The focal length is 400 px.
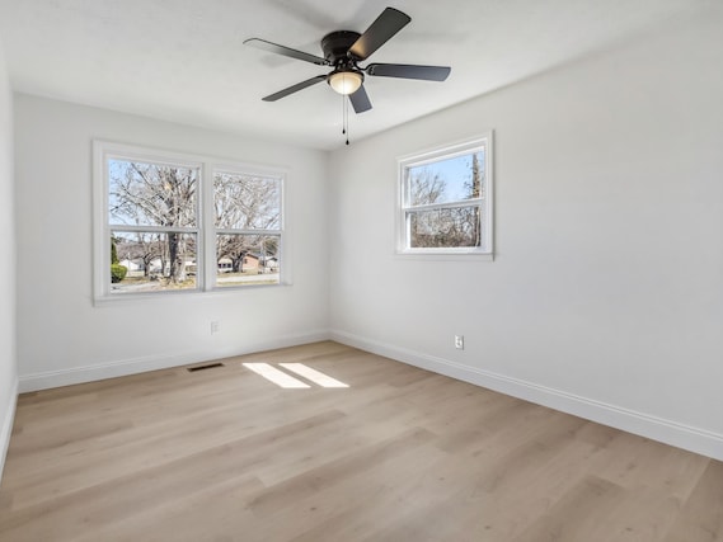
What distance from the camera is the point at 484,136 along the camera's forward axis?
3.55 m

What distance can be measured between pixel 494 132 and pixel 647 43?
1.12 meters

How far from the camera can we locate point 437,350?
402 cm

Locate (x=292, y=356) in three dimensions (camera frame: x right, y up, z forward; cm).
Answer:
(-80, -98, 456)

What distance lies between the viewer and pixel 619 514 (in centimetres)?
192

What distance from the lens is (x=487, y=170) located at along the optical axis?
355 cm

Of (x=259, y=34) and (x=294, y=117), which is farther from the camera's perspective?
(x=294, y=117)

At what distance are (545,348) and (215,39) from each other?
3253mm

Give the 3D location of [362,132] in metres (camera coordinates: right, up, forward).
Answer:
(0.01, 1.58, 4.53)

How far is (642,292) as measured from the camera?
2.70m

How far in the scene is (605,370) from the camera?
2887 millimetres

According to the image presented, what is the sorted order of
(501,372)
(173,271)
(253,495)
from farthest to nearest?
1. (173,271)
2. (501,372)
3. (253,495)

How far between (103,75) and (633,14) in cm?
360

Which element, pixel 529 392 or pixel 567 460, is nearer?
pixel 567 460

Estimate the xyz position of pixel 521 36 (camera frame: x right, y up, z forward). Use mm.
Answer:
(1011, 1491, 2569)

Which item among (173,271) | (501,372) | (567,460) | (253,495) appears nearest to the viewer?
(253,495)

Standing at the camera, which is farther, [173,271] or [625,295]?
[173,271]

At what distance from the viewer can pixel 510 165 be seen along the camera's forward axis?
11.2ft

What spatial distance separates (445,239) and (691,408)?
7.31 feet

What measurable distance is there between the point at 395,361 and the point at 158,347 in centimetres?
251

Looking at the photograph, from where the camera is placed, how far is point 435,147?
3958mm

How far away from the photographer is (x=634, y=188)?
8.91 feet

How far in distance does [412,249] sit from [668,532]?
2.99 m
